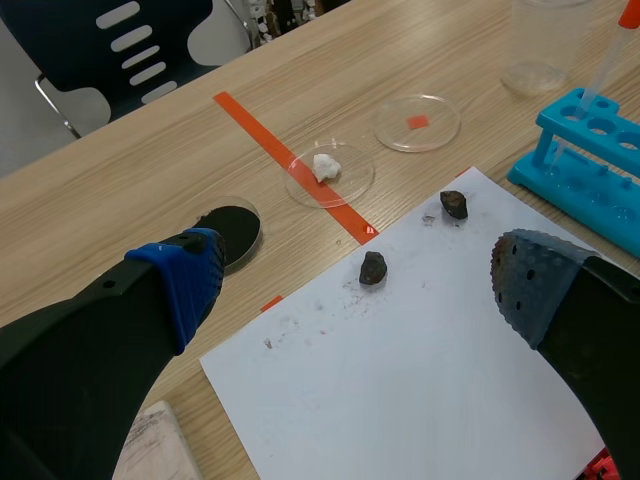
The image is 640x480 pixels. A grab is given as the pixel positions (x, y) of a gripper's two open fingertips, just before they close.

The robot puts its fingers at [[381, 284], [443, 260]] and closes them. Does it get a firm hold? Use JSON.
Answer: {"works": false, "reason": "finger_hits_object"}

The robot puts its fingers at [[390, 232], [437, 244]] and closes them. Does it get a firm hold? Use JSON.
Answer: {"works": false, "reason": "misses"}

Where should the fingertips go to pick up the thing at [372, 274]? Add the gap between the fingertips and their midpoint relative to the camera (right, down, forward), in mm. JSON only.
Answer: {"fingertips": [[351, 266], [399, 278]], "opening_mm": 41, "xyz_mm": [42, 20, 320]}

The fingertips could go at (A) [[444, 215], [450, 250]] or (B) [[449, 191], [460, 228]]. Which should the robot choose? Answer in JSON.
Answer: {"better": "B", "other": "finger_hits_object"}

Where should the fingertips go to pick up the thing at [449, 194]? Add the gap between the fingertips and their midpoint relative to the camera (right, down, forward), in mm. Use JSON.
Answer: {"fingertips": [[426, 206], [478, 212]], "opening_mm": 44, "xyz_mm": [113, -33, 344]}

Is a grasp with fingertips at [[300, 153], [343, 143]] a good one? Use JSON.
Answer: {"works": false, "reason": "misses"}

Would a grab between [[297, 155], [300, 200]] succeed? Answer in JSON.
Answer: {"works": false, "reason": "misses"}

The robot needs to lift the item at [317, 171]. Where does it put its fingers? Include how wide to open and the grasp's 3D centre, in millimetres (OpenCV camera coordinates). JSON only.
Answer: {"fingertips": [[303, 174], [349, 164]], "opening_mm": 48, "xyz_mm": [3, -78, 399]}

